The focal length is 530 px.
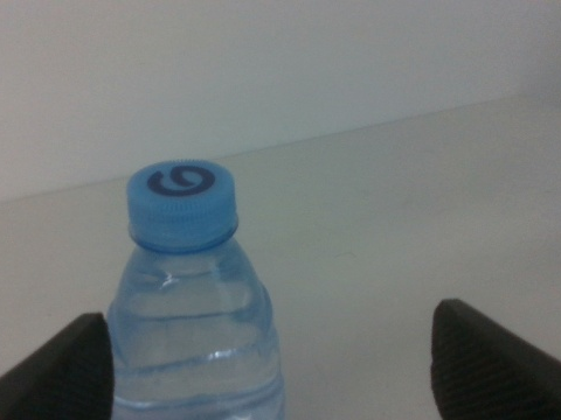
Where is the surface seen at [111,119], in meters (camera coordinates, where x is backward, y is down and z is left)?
(-0.493, -0.085, 0.159)

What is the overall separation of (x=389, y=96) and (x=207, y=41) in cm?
24.8

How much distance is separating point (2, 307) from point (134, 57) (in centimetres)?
24.6

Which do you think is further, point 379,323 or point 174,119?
point 174,119

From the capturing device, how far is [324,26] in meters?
0.563

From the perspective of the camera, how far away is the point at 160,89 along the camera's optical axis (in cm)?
50.4

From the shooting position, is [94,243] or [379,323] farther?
[94,243]

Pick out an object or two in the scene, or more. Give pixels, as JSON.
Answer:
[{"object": "water bottle", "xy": [192, 327]}]

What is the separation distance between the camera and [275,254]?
1.407 feet

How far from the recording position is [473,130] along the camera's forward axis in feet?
2.278

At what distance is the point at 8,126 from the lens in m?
0.452

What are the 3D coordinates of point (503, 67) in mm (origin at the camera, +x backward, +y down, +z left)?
(-724, -191, -297)

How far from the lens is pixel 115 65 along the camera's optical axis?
1.553ft

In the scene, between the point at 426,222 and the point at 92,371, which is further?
the point at 426,222

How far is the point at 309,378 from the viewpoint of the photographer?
12.15 inches

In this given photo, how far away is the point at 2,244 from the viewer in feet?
1.413

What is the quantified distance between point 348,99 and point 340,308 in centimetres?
32.1

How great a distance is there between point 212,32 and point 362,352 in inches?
13.11
